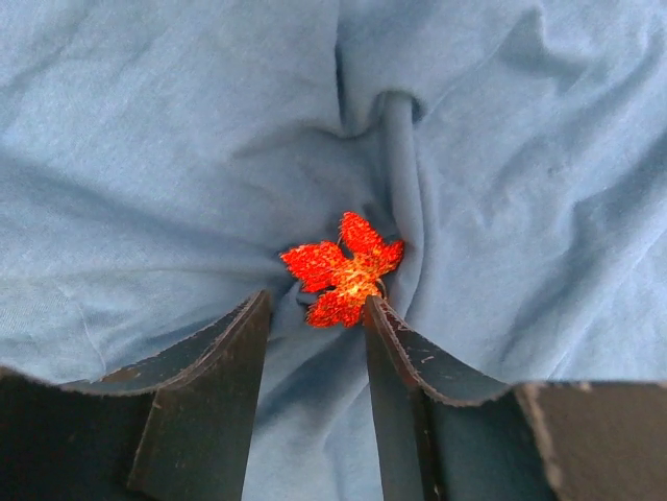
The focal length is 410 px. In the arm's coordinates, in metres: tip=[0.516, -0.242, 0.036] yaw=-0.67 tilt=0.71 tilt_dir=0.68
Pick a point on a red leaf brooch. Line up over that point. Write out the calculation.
Red leaf brooch: pixel (320, 265)
Where the gripper would land: (315, 300)
Gap right in the image ≈ 0.002 m
Gap up in the image ≈ 0.013 m
Image right, in the arm's axes = (cos(yaw), sin(yaw)) = (cos(-0.67), sin(-0.67)) = (0.784, -0.621)
Image up, in the arm's axes = (-sin(yaw), cos(yaw)) = (0.621, 0.784)
Move = gap right · image right + gap up · image up = 0.002 · (0.784, -0.621) + 0.013 · (0.621, 0.784) = (0.010, 0.009) m
New position = tip + move = (0.516, -0.242) + (0.010, 0.009) = (0.526, -0.233) m
Length of the move = √(0.010² + 0.009²) = 0.013 m
Lined up before the move (within 0.02 m)? 0.013 < 0.02, so yes
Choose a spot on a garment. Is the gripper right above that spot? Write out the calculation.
Garment: pixel (186, 140)
Where the gripper would land: (315, 300)
Gap right in the image ≈ -0.044 m
Gap up in the image ≈ 0.057 m
Image right, in the arm's axes = (cos(yaw), sin(yaw)) = (cos(-0.67), sin(-0.67)) = (0.784, -0.621)
Image up, in the arm's axes = (-sin(yaw), cos(yaw)) = (0.621, 0.784)
Move = gap right · image right + gap up · image up = -0.044 · (0.784, -0.621) + 0.057 · (0.621, 0.784) = (0.001, 0.072) m
New position = tip + move = (0.516, -0.242) + (0.001, 0.072) = (0.517, -0.170) m
Length of the move = √(0.001² + 0.072²) = 0.072 m
Lined up (within 0.02 m)? 0.072 ≥ 0.02, so no
